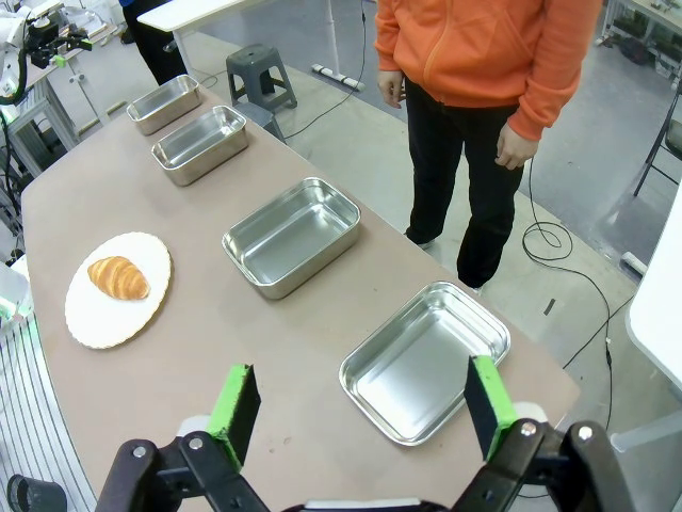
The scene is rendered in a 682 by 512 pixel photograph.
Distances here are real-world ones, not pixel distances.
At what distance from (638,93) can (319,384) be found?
315.4 cm

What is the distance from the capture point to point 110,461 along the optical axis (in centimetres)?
41.7

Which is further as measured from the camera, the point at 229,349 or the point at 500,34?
the point at 500,34

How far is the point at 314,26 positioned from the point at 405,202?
88.39 inches

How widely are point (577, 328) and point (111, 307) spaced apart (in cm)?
152.3

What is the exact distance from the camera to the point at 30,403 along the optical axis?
60.9 cm

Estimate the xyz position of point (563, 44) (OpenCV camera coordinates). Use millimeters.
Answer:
(384, -380, 510)

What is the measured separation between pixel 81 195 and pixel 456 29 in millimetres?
867

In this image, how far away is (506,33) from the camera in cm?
54.8

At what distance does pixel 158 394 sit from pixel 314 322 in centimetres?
24.3

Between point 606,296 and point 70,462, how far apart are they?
1860 mm

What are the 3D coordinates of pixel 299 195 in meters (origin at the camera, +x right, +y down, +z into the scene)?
(-0.065, -0.106, 0.591)

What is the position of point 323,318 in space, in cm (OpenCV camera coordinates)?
(-2.4, 7.3, 51.0)

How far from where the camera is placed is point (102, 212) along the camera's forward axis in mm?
688

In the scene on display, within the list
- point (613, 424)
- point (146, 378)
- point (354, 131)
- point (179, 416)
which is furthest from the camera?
point (354, 131)

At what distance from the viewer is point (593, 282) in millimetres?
1404

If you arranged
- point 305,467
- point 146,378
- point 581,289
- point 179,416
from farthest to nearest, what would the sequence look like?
point 581,289
point 146,378
point 179,416
point 305,467

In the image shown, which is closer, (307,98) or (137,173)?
(137,173)

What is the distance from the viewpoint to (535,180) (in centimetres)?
170.8

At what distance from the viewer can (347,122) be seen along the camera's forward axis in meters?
2.110

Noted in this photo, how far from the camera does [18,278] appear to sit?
2.448 ft

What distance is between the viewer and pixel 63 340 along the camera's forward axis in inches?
20.83

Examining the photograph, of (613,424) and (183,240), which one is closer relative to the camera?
(183,240)
